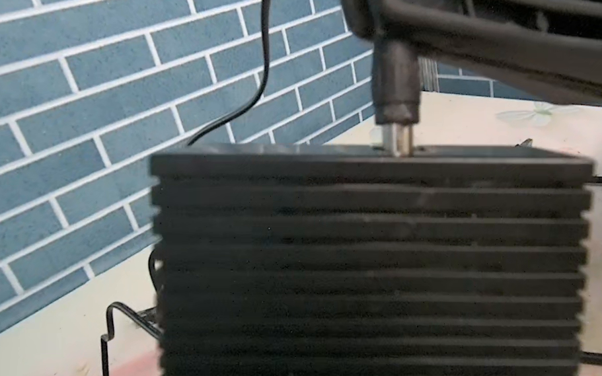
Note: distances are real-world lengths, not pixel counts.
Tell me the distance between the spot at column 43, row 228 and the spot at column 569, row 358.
554 millimetres
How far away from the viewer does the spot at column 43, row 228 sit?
522 millimetres
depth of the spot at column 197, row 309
71 millimetres
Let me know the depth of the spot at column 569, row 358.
63 millimetres
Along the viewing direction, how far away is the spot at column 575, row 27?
74 millimetres
